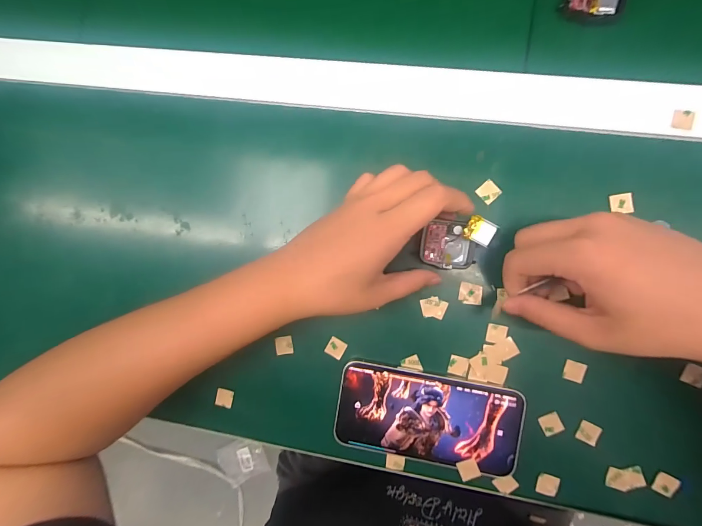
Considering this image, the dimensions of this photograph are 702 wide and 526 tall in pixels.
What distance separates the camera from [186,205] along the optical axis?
684 mm

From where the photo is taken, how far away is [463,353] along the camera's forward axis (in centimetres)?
27.7

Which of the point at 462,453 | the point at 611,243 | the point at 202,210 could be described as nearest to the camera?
the point at 611,243

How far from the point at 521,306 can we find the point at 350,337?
0.447 feet

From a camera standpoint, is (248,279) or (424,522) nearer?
(248,279)

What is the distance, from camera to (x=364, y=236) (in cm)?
22.4

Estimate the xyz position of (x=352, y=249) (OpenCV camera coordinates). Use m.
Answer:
(0.001, -0.009, 0.227)

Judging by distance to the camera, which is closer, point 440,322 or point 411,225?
point 411,225

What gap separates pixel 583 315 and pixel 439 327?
4.10 inches

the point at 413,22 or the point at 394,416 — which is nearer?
the point at 394,416

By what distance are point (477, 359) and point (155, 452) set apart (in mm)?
1257

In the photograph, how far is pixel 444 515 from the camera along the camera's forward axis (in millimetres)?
304

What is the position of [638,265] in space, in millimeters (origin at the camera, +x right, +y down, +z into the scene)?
(157, 1, 184)

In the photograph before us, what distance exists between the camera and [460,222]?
27.0cm

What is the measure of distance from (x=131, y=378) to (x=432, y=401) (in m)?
0.222

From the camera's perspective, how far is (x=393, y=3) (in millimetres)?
601

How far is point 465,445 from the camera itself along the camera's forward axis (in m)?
0.270

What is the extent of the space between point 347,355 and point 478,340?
0.361 ft

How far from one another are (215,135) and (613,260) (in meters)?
0.685

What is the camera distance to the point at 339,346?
290mm

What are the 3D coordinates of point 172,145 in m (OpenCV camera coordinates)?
(-0.332, -0.219, 0.625)

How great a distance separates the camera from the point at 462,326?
0.913ft

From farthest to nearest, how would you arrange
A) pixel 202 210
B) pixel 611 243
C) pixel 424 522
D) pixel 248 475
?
pixel 248 475 → pixel 202 210 → pixel 424 522 → pixel 611 243
